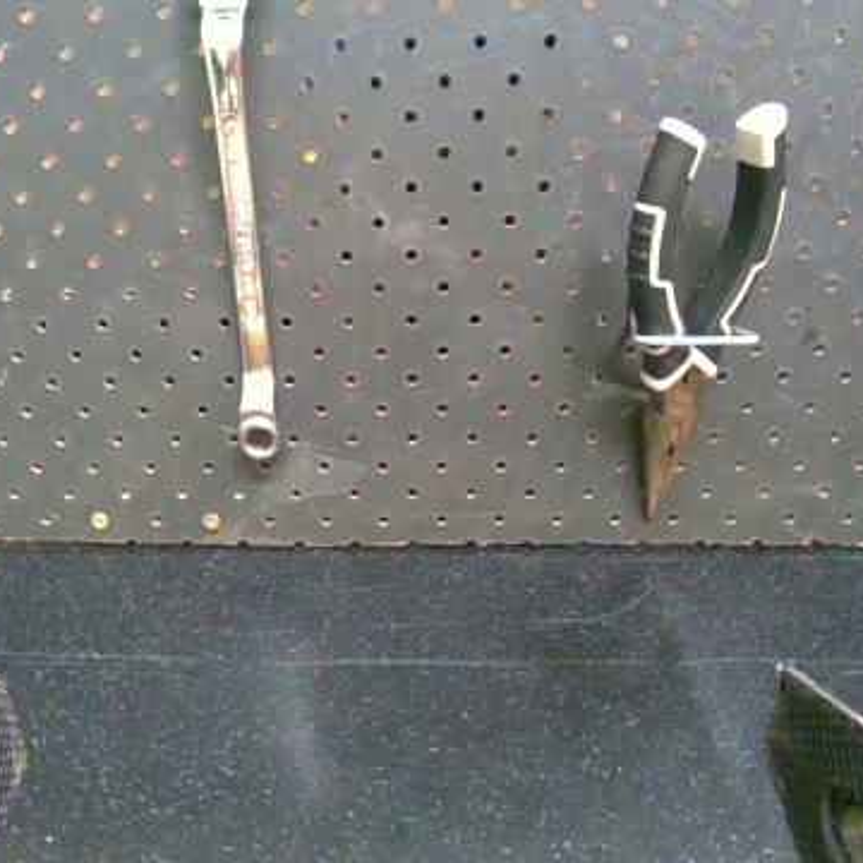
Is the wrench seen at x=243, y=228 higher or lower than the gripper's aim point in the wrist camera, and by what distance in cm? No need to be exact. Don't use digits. up one centimetre
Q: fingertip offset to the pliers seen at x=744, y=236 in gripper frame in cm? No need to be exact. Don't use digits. right twelve centimetres, up one centimetre, forward twenty-two centimetres
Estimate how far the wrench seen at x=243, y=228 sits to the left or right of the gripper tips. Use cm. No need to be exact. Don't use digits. left seven centimetres
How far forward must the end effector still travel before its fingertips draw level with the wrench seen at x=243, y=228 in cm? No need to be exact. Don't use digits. twenty-four centimetres
